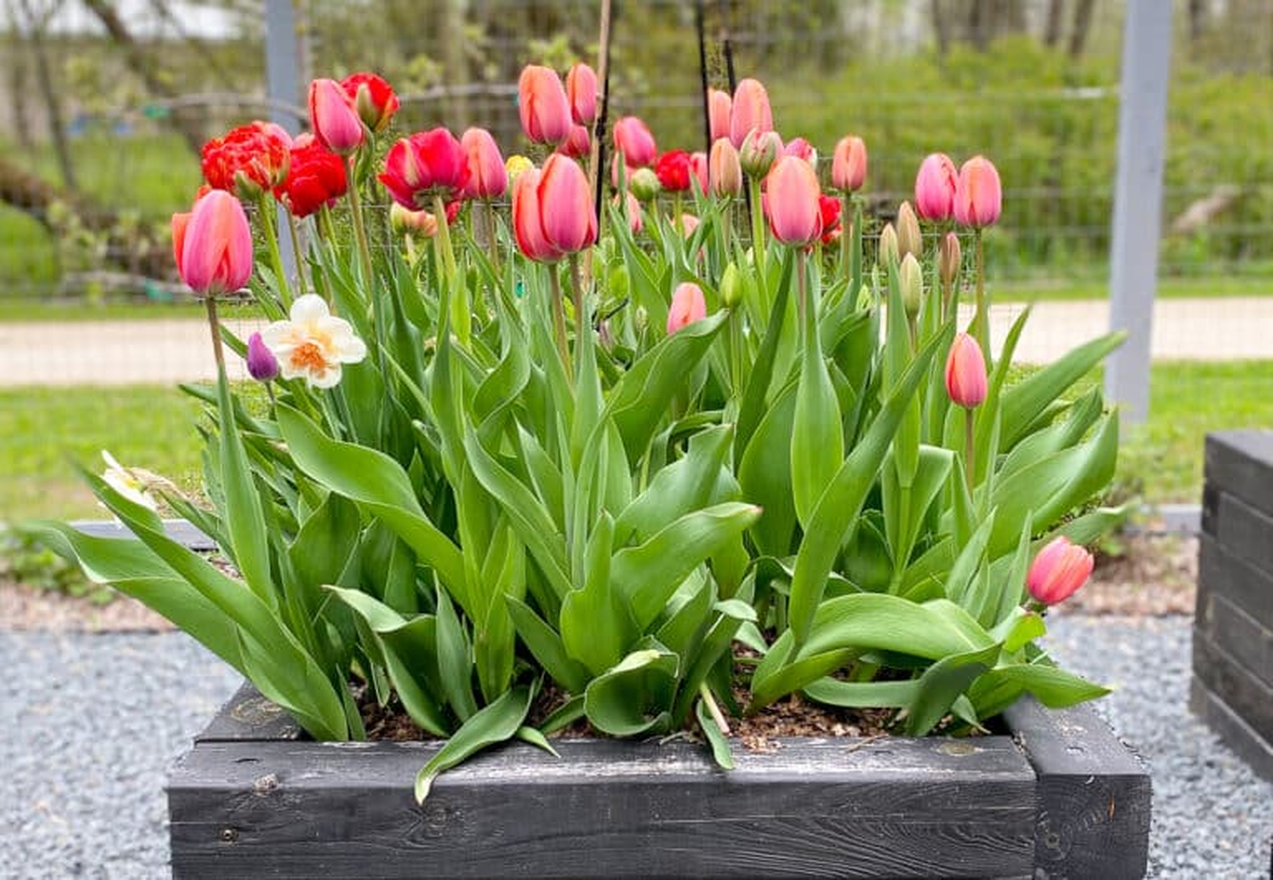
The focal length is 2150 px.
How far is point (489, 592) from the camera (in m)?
1.555
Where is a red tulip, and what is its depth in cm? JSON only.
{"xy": [214, 244], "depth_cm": 146.4}
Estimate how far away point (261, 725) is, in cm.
159.9
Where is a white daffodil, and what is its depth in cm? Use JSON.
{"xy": [312, 343], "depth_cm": 154.9}
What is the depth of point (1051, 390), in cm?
182.1
